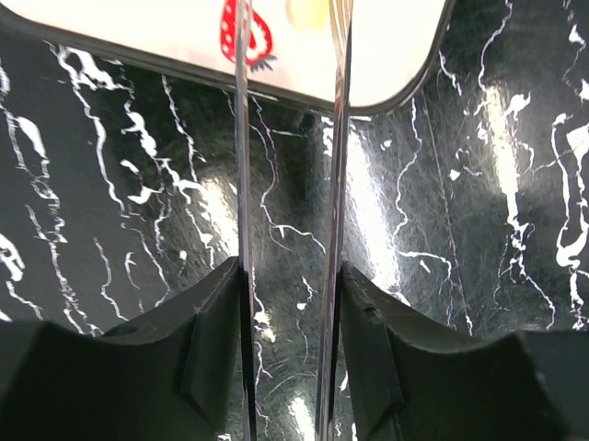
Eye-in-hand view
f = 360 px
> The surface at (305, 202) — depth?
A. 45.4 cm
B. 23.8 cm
B.
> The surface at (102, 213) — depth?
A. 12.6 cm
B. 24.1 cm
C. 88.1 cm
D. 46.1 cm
B.
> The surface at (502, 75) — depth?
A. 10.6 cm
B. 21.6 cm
B.
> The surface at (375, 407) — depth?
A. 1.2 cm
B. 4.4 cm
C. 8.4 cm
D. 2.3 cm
C.
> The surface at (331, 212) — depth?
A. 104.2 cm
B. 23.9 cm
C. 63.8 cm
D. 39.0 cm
B.
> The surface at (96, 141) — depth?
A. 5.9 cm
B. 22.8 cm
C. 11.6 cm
B.
